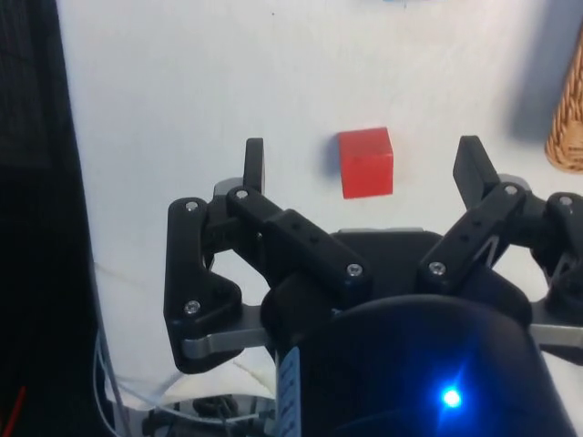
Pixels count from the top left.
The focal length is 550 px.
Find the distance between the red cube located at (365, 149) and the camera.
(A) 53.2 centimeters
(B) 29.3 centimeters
A
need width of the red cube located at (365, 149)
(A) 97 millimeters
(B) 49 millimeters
B
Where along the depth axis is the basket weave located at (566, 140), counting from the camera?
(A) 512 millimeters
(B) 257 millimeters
A
